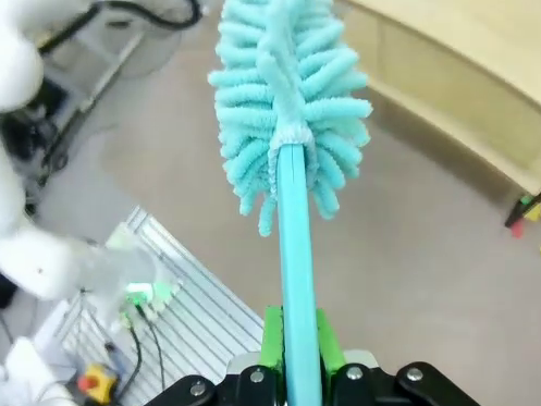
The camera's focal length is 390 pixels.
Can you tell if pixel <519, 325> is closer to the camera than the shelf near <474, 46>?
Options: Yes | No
No

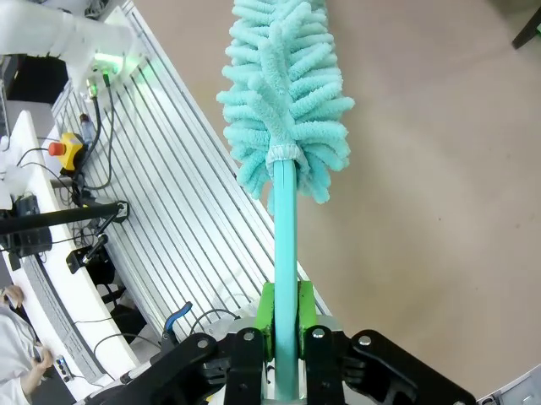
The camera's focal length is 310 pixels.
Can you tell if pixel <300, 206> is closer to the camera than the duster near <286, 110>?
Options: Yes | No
No

